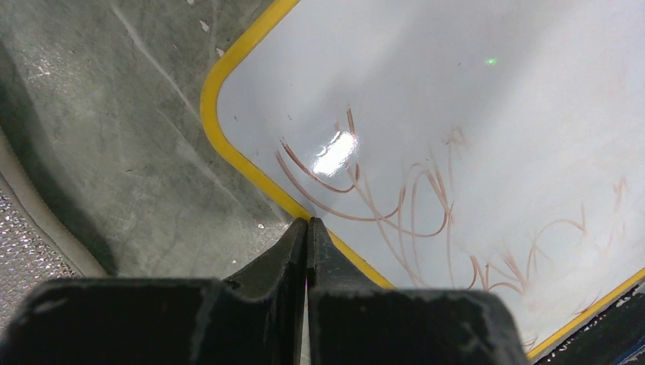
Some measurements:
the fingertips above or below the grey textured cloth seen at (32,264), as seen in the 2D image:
above
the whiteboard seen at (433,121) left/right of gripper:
right
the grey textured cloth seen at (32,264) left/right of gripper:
left
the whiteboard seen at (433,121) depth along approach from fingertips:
3.6 cm
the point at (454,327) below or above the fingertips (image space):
below
